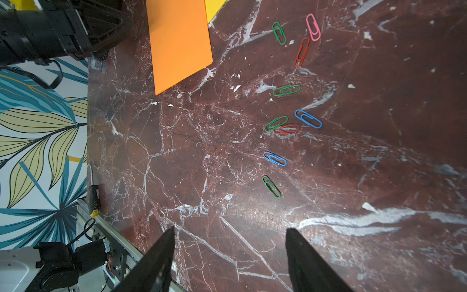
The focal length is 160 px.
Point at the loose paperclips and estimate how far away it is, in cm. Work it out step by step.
Pixel: (286, 126)
Opposite edges: (274, 132), (299, 127)
Apparent size = sqrt((299 - 274)^2 + (132 - 127)^2) = 25 px
Physical size ≈ 2.7 cm
Distance = focal length * physical size / apparent size = 160 * 2.7 / 25 = 17.3 cm
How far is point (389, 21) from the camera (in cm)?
13.5
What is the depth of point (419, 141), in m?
0.13
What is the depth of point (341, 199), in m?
0.15
